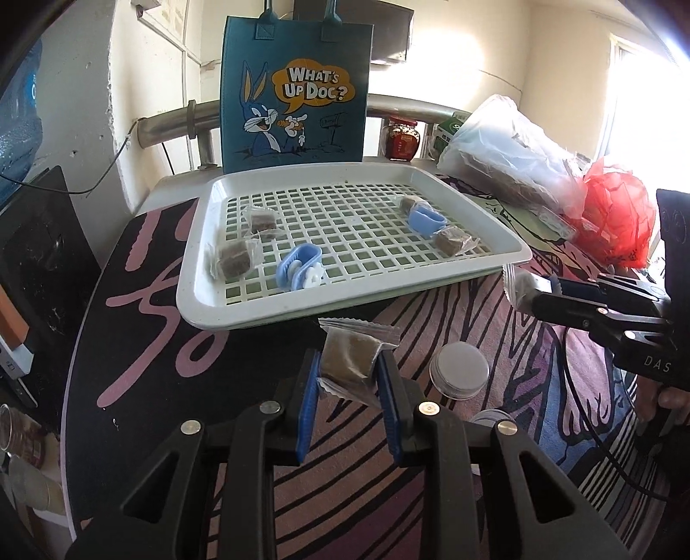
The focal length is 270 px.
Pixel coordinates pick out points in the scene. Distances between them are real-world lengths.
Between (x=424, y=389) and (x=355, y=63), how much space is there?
487 mm

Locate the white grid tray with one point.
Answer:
(207,302)

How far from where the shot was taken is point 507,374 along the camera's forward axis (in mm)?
159

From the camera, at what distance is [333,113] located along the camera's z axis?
1.287 feet

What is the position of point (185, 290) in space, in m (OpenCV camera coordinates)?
(-0.103, 0.001, 0.146)

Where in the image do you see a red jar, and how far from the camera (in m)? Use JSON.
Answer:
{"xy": [401, 140], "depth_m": 0.502}

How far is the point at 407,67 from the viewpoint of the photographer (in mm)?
1246

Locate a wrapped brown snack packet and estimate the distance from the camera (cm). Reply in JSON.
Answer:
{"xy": [352, 360], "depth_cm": 11.3}

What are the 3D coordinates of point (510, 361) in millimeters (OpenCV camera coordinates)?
(124, 55, 168)

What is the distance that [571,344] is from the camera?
0.179 meters

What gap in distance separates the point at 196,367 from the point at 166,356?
2.6 centimetres

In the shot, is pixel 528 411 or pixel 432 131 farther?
pixel 432 131

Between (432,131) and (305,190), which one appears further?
(432,131)

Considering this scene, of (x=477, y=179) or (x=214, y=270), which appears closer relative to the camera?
(x=214, y=270)

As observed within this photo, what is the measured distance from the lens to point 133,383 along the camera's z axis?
0.411 feet

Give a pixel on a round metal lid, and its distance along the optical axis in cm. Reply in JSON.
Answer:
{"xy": [459, 371], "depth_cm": 15.0}

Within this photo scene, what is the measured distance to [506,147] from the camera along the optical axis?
15.65 inches

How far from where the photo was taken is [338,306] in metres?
0.152

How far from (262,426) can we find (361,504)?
79mm

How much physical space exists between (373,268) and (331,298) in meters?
0.075

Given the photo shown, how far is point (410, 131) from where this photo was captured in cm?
49.5

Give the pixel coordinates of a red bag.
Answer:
(617,216)
